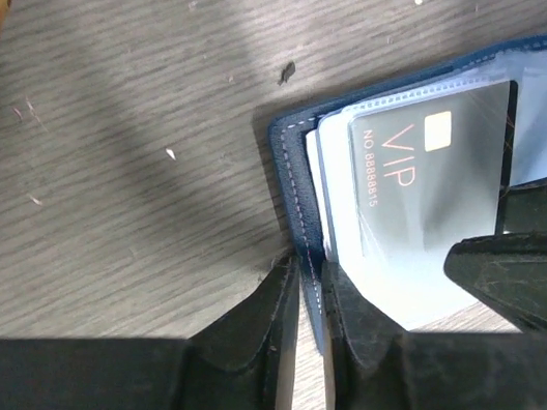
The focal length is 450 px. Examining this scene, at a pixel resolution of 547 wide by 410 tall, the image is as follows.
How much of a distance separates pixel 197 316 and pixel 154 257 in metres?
0.03

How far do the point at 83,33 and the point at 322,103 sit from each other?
6.1 cm

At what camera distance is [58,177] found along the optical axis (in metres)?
0.12

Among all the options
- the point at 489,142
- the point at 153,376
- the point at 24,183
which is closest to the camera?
the point at 153,376

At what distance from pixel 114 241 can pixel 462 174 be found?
10.6cm

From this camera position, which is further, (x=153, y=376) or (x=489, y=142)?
(x=489, y=142)

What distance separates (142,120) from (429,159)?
82 millimetres

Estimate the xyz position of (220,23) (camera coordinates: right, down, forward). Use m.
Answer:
(-0.012, -0.044, 0.110)

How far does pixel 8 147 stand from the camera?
0.11 m

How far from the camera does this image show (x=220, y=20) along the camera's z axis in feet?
0.36

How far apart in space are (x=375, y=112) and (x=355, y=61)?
16 millimetres

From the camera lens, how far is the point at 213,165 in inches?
4.97

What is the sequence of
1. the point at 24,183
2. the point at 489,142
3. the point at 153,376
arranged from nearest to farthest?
1. the point at 153,376
2. the point at 24,183
3. the point at 489,142

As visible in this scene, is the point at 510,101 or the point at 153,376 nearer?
the point at 153,376

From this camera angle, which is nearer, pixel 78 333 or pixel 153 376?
pixel 153 376

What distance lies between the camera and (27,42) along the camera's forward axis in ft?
0.33

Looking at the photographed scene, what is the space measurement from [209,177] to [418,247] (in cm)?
7.3

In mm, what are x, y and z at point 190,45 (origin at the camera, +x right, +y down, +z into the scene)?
(-20, -38, 110)

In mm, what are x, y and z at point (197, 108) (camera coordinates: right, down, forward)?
(-19, -25, 118)

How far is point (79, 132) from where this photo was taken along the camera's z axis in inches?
4.42

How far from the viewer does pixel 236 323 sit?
9.1 cm

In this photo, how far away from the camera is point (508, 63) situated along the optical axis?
0.415ft

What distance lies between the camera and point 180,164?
0.405ft
